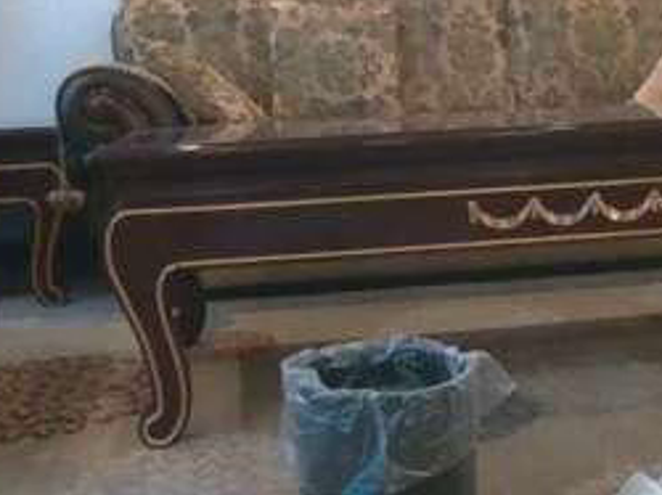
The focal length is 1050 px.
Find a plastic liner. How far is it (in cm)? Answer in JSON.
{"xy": [379, 411], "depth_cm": 115.7}
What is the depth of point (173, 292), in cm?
175.8
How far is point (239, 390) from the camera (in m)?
2.108
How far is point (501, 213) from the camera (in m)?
1.812
